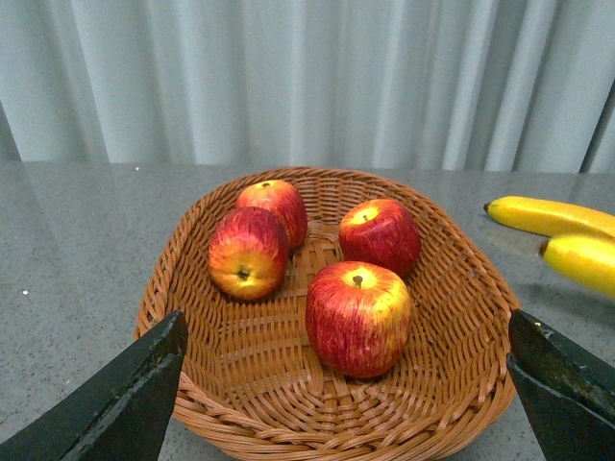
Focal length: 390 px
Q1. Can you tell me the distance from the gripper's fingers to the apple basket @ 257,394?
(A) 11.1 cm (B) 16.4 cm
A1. B

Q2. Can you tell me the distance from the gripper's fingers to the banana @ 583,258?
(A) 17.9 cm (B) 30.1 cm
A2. B

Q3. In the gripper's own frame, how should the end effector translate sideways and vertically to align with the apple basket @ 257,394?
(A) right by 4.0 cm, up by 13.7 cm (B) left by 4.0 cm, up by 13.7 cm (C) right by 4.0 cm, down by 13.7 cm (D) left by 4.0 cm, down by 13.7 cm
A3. D

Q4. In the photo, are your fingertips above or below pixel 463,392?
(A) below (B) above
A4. B

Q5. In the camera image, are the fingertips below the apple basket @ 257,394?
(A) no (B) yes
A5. A

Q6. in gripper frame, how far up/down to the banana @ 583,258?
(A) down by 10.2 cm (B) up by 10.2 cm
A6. A

